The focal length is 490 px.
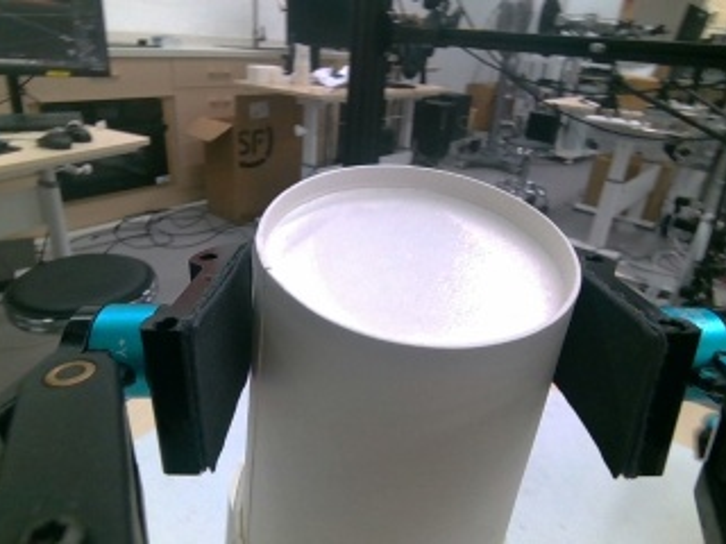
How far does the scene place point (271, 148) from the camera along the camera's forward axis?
2600 mm

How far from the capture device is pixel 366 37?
49.20 inches

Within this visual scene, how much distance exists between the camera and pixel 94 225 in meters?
2.47

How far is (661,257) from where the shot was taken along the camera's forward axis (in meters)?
2.57

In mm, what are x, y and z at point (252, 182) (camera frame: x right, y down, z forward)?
(-586, -477, 2605)

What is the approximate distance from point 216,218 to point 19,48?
131.0 cm

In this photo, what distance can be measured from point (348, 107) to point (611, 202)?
1.68m

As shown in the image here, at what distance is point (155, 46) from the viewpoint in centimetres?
257.5

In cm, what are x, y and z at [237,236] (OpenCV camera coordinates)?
(-64.5, -18.0, 250.6)

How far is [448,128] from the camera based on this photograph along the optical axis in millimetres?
4277

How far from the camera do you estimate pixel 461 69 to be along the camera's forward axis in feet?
15.38

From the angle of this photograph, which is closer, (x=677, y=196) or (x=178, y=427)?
(x=178, y=427)

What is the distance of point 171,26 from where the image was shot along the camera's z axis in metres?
2.82

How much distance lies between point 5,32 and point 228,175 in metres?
1.19

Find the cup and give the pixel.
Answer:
[411, 261]

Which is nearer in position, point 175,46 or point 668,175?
point 175,46

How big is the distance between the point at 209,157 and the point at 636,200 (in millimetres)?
2376

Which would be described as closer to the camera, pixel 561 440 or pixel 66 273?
pixel 561 440
